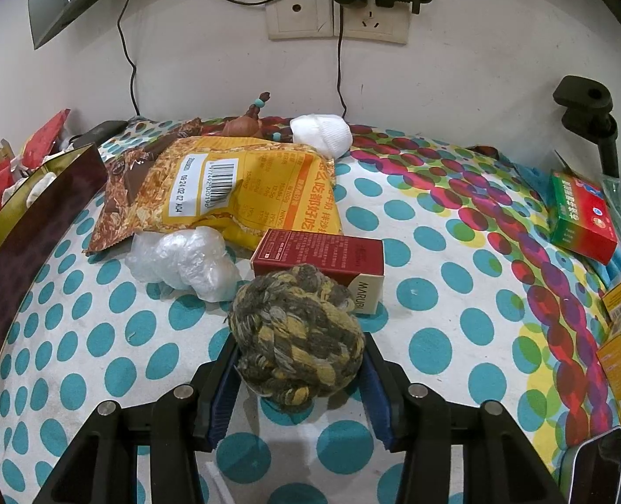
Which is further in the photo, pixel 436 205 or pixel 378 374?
pixel 436 205

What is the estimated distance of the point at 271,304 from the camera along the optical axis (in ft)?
0.291

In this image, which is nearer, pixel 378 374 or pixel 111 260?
pixel 378 374

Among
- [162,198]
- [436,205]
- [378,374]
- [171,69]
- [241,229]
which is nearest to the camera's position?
[378,374]

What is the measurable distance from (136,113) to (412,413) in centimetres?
61.9

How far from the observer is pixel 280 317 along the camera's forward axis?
0.086 metres

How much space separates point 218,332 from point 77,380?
105mm

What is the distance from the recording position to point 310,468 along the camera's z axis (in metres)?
0.087

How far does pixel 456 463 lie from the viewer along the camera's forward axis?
0.081 metres

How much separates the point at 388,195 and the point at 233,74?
0.297 m

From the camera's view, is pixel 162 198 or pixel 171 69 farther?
pixel 171 69

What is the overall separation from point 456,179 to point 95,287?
0.331 meters

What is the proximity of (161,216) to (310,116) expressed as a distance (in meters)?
0.166

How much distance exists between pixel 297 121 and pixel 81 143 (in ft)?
1.580

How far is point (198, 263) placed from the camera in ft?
0.409

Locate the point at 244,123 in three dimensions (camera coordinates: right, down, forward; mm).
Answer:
(-62, -127, 238)

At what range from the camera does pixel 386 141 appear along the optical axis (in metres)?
0.285

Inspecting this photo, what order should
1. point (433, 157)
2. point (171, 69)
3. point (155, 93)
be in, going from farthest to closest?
point (155, 93) > point (171, 69) > point (433, 157)

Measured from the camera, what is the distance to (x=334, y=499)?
7.6 cm

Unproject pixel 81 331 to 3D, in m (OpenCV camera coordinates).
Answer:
(-0.156, 0.052, 0.129)

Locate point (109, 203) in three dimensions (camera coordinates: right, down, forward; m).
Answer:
(-0.164, -0.043, 0.175)

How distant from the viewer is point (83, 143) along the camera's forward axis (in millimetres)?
364

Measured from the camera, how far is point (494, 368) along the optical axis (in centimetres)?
11.1
